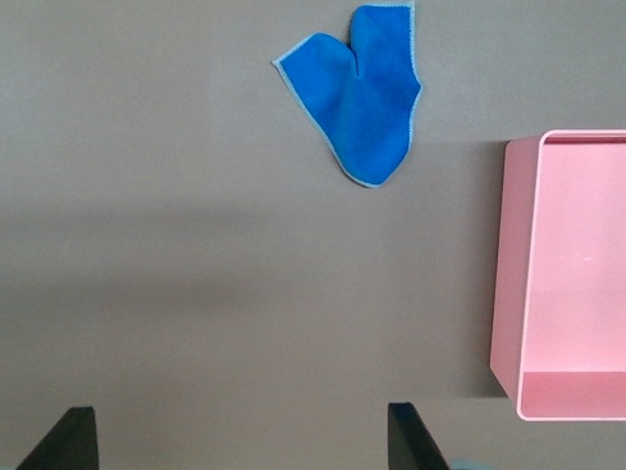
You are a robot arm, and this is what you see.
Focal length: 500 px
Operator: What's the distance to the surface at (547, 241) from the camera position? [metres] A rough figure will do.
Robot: The depth is 0.64 m.
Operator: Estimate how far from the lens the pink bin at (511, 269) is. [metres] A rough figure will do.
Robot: Approximately 0.59 m.
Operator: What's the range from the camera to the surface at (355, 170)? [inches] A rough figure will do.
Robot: Maybe 24 in.
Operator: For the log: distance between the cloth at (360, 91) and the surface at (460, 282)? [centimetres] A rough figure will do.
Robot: They're about 27 cm apart.
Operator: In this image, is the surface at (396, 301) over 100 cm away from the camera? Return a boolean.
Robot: False
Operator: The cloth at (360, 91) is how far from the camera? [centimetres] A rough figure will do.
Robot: I'd say 59 cm.
